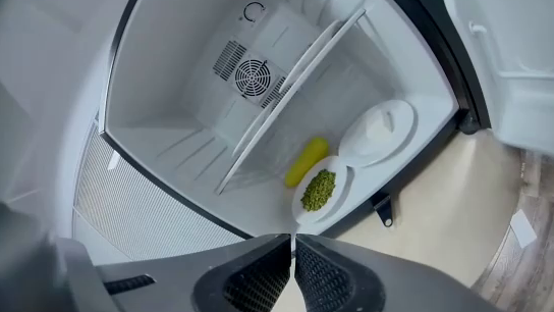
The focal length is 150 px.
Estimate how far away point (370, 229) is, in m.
0.23
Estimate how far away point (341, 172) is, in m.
0.27
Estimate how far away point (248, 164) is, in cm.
38.8
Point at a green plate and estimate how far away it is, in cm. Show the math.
Pixel: (318, 191)
Opposite edges: (296, 221), (342, 160)
Apparent size = sqrt((342 - 296)**2 + (221 - 160)**2) = 76 px
True size ~ 14.8 cm
Distance = focal length * true size / apparent size = 150 * 14.8 / 76 = 29.2 cm
